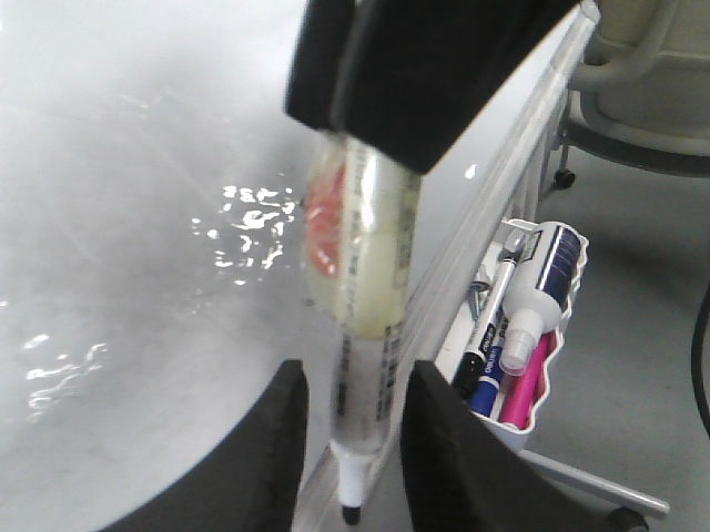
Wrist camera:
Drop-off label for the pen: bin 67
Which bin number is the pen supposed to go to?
The pen should go to bin 67.
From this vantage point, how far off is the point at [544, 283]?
about 41.9 centimeters
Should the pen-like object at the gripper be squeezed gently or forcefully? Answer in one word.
Gently
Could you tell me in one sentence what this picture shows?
A black gripper is at a pen-like object with a cream and red upper part, above a shiny grey tabletop, with a small white basket of pens or markers off to the side.
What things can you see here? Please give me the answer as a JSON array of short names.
["black gripper", "pen-like object", "grey tabletop", "white basket", "pens or markers", "chair"]
